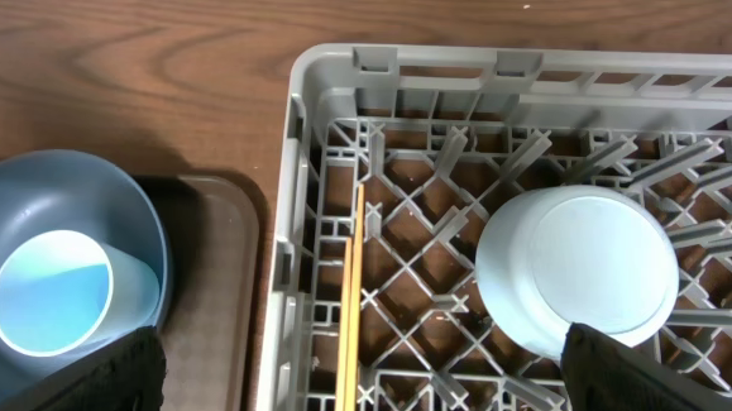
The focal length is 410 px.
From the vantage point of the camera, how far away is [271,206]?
0.35m

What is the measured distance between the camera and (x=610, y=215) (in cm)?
24.6

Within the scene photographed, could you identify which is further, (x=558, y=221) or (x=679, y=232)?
(x=679, y=232)

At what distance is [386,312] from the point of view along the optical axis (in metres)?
0.31

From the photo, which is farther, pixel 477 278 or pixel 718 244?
pixel 718 244

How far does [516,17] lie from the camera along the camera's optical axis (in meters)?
0.39

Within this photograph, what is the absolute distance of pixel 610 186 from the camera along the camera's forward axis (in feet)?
1.11

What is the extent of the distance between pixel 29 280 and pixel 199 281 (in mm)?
113

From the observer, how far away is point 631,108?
312mm

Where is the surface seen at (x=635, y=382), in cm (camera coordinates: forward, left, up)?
(7.2, -4.7, -3.1)

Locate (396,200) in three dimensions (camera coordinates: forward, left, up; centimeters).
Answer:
(34.2, -2.5, 0.4)

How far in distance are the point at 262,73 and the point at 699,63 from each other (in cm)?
33.2

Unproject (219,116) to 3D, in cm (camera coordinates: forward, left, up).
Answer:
(37.3, 13.5, 8.1)

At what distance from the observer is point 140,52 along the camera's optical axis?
0.39m

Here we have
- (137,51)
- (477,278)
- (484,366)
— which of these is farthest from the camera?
(137,51)

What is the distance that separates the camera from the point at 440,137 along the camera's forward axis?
348 mm

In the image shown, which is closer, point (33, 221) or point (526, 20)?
point (33, 221)

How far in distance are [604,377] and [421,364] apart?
9.61 inches

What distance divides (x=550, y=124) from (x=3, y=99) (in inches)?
19.87

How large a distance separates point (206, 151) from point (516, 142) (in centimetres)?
26.9

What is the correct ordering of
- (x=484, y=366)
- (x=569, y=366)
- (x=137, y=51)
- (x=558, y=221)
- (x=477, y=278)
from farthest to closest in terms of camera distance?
(x=137, y=51) → (x=484, y=366) → (x=477, y=278) → (x=558, y=221) → (x=569, y=366)

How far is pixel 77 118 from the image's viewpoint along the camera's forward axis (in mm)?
376

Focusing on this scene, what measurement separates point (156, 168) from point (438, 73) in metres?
0.26
